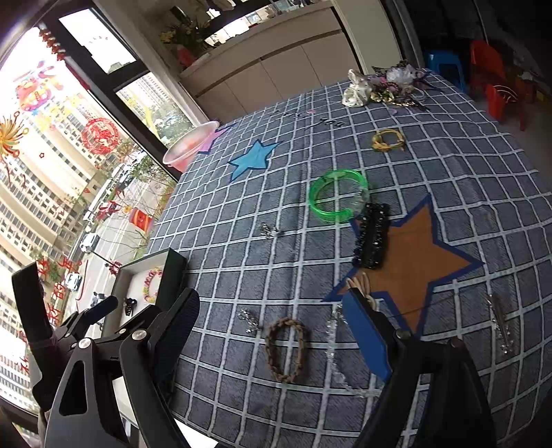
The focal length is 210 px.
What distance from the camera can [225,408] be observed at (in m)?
0.169

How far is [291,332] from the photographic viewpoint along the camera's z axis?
0.189m

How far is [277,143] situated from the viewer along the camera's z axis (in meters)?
0.399

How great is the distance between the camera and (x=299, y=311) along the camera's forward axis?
0.198 meters

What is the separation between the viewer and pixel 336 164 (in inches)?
11.30

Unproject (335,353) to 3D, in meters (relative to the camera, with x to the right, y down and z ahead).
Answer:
(0.057, 0.104, 0.160)

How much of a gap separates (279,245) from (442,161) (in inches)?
9.79

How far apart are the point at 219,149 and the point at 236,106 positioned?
41.87 inches

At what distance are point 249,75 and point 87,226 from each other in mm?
1321

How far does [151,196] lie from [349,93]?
3.931 feet

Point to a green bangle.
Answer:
(337, 200)

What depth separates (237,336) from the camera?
214 mm

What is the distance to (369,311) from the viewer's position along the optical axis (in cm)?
8.6

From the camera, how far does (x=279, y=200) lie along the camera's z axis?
301mm

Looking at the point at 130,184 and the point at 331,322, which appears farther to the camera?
the point at 130,184

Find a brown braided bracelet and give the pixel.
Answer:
[285, 350]

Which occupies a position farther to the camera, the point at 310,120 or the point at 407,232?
the point at 310,120

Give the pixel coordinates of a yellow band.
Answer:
(387,140)

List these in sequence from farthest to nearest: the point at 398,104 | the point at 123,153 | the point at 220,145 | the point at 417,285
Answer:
the point at 123,153, the point at 220,145, the point at 398,104, the point at 417,285

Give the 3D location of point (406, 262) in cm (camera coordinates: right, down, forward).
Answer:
(12.9, 2.6, 17.0)

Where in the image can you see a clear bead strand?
[332,334]

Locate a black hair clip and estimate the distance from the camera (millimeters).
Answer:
(372, 240), 194 millimeters
